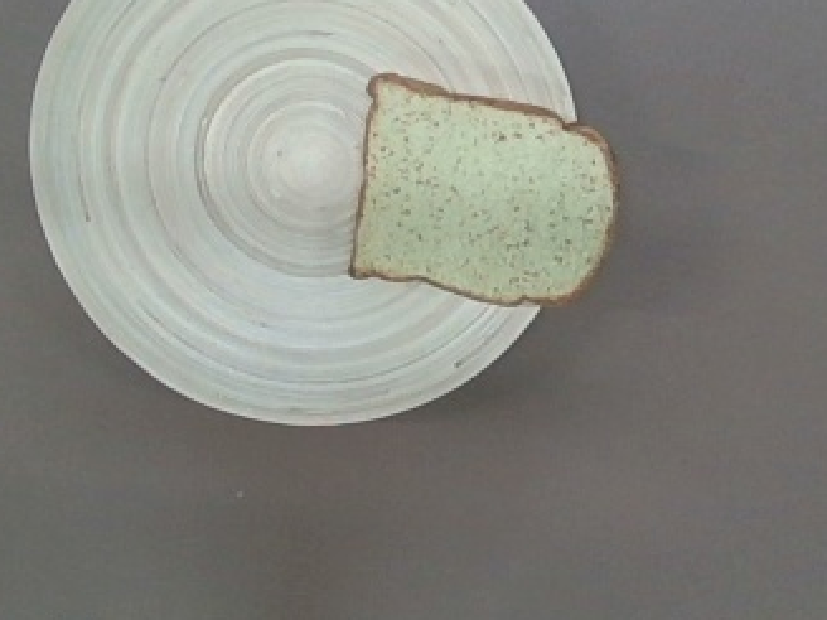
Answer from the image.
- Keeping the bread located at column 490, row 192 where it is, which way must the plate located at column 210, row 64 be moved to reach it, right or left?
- Right
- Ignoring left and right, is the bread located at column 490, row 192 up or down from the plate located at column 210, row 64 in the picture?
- Down
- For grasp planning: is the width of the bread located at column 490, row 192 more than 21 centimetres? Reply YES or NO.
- NO
